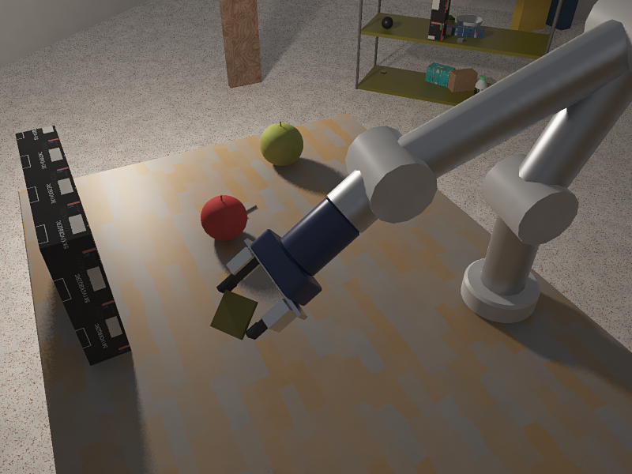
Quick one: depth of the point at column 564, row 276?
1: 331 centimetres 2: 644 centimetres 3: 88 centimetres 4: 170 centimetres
4
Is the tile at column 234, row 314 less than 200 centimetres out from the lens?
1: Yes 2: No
1
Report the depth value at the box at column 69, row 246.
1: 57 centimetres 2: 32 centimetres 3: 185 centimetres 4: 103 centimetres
1
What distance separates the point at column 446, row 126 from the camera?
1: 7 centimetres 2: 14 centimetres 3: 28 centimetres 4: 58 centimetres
4
